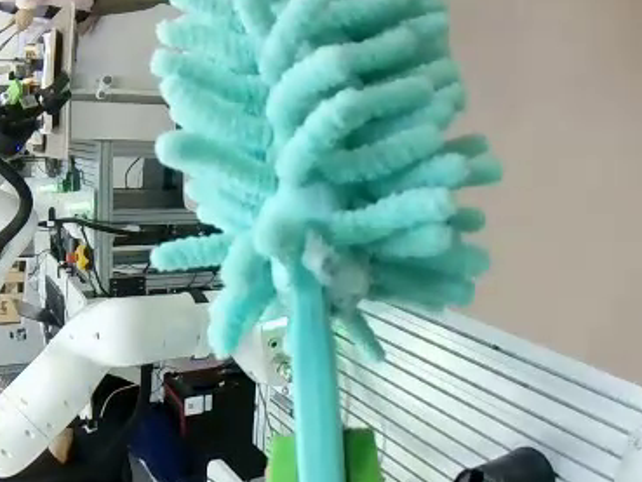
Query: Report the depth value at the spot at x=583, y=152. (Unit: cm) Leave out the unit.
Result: 55.5
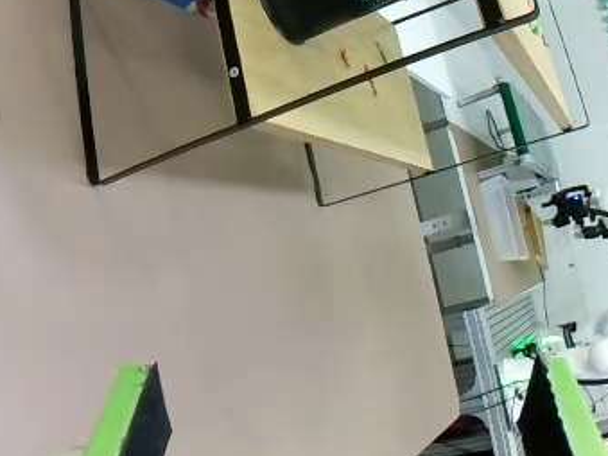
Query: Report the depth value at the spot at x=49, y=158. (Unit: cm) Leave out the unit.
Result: 49.6
